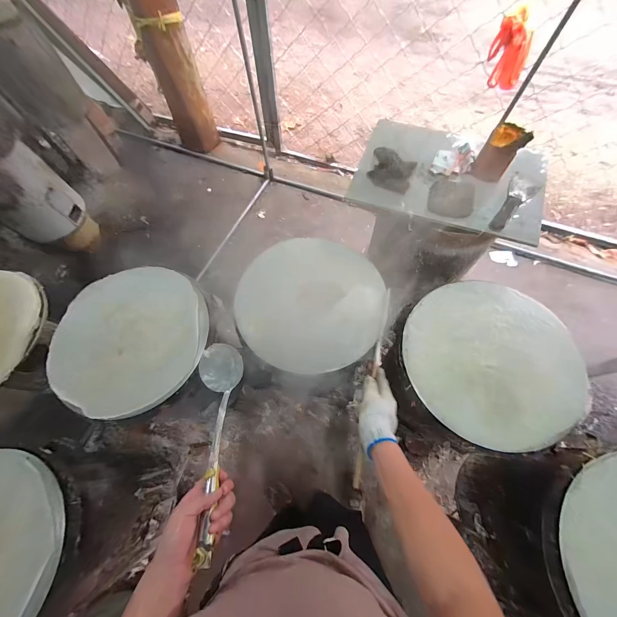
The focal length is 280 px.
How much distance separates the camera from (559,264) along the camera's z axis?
5.526 feet

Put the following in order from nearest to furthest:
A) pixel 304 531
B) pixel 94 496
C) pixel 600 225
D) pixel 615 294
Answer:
1. pixel 304 531
2. pixel 94 496
3. pixel 615 294
4. pixel 600 225

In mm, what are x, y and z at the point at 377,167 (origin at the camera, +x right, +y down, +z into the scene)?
(190, -385, 767)

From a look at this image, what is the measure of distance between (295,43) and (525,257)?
2.04m

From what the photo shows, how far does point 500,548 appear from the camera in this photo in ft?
2.43

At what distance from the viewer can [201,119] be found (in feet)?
6.99

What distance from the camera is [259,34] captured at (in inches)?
66.90

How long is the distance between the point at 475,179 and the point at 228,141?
2339 millimetres

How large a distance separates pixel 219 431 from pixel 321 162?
7.319ft

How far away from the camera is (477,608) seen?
0.29 m

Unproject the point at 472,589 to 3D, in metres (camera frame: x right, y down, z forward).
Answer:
(0.181, 0.310, 0.310)

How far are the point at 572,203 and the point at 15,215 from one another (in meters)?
3.49

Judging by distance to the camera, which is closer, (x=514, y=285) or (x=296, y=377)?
(x=296, y=377)

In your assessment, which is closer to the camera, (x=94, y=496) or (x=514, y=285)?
(x=94, y=496)

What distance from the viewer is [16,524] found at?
1.917 ft

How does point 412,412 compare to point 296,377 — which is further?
point 296,377

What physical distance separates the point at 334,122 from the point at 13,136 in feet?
6.47

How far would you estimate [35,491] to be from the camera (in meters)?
0.61

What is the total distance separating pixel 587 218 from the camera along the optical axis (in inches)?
76.43

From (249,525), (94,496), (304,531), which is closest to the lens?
(304,531)

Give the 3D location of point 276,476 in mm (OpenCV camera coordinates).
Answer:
(-154, 805, 1342)

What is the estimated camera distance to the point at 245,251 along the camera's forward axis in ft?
6.41

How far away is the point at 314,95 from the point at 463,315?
224.6 centimetres
